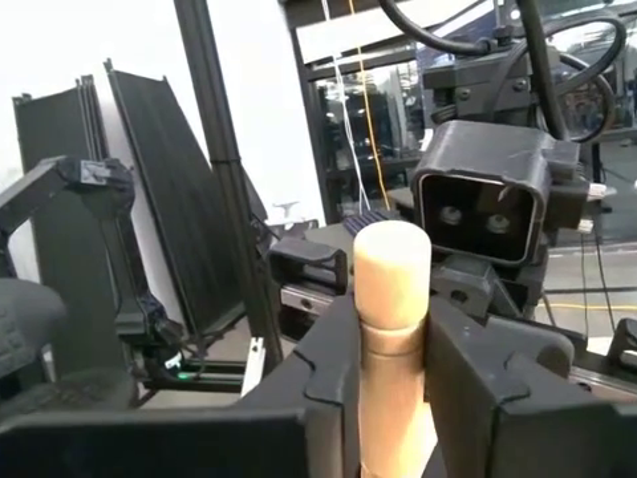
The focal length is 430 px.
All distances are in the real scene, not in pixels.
Euclidean pixel (380, 55)–pixel (332, 31): 0.50 metres.
pixel (442, 193) → pixel (307, 94) length: 3.95 metres.
depth of pixel (218, 333): 3.12 metres.
pixel (332, 31) vs pixel (92, 124) nearer camera: Pixel (92, 124).
3D distance between pixel (92, 124) and pixel (218, 333): 1.57 metres.
